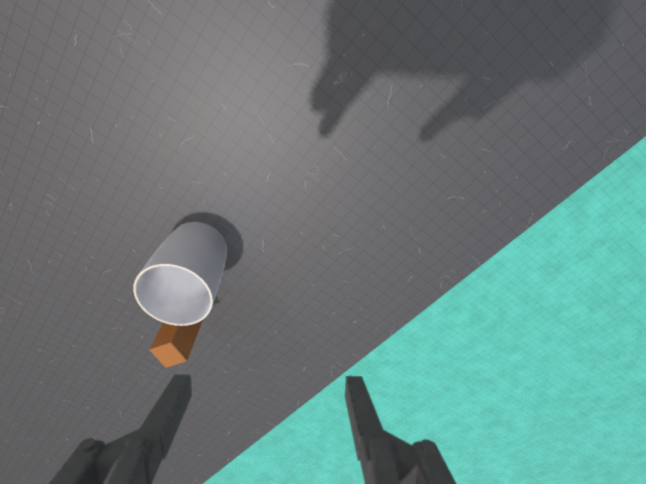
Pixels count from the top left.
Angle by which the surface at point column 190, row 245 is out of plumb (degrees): 2
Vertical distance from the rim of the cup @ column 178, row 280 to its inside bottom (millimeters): 86
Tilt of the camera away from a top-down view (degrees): 31
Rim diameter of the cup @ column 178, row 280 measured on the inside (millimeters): 70
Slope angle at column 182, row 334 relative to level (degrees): 90
